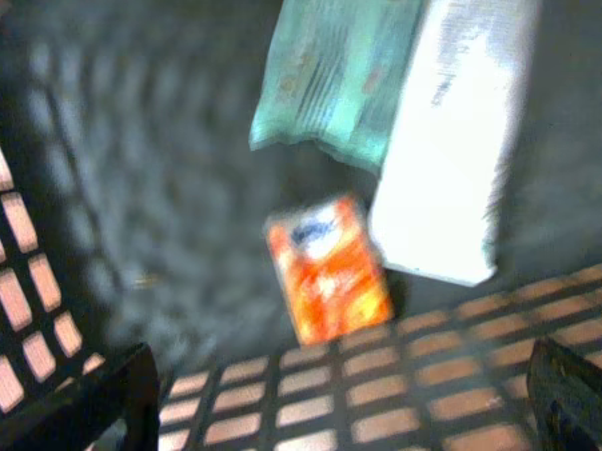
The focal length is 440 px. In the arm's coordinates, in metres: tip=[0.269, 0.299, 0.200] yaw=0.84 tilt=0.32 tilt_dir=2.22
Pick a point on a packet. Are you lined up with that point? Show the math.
Packet: pixel (327, 270)
Where the gripper would land: (328, 238)
Error right in the image ≈ 0.000 m
Error up in the image ≈ -0.017 m
Image right, in the arm's axes = (cos(yaw), sin(yaw)) = (cos(0.84), sin(0.84)) = (0.667, 0.745)
Image up, in the arm's axes = (-sin(yaw), cos(yaw)) = (-0.745, 0.667)
Move = error right × image right + error up × image up = 0.000 × (0.667, 0.745) + (-0.017) × (-0.745, 0.667) = (0.013, -0.011) m
New position = tip + move = (0.269, 0.299) + (0.013, -0.011) = (0.282, 0.288) m
Distance to move = √(0.013² + (-0.011)²) = 0.017 m
Lined up (within 0.02 m)? 0.017 < 0.02, so yes
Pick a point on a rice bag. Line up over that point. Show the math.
Rice bag: pixel (349, 18)
Where the gripper would land: (328, 238)
Error right in the image ≈ 0.010 m
Error up in the image ≈ 0.111 m
Image right, in the arm's axes = (cos(yaw), sin(yaw)) = (cos(0.84), sin(0.84)) = (0.667, 0.745)
Image up, in the arm's axes = (-sin(yaw), cos(yaw)) = (-0.745, 0.667)
Move = error right × image right + error up × image up = 0.010 × (0.667, 0.745) + 0.111 × (-0.745, 0.667) = (-0.076, 0.081) m
New position = tip + move = (0.269, 0.299) + (-0.076, 0.081) = (0.193, 0.380) m
Distance to move = √((-0.076)² + 0.081²) = 0.111 m
Already lined up (within 0.02 m)? 0.111 ≥ 0.02, so no
